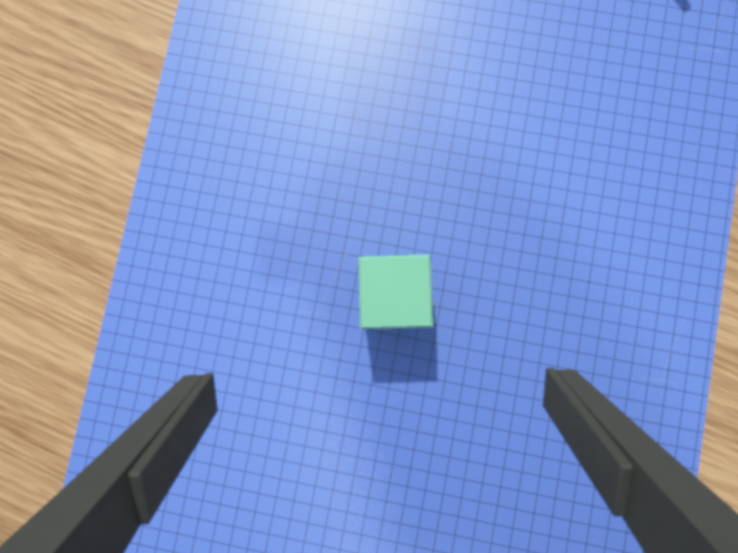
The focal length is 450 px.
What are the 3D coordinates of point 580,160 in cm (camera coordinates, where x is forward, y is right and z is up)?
(23.1, 11.2, 6.1)

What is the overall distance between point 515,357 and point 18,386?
26.0 centimetres

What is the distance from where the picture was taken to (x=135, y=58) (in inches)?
9.79

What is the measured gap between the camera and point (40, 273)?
0.802 ft

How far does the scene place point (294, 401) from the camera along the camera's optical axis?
232 millimetres

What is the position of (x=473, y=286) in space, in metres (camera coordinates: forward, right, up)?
(0.230, 0.055, -0.005)

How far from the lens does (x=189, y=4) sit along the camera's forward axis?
0.25 m

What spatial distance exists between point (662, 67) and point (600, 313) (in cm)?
13.6

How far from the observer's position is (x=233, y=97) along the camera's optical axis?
243mm

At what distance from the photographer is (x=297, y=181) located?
0.783 ft

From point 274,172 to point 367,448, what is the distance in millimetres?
153

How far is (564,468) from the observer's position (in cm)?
22.3

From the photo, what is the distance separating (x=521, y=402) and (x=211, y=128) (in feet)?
0.72

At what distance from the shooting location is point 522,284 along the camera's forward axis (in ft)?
0.75
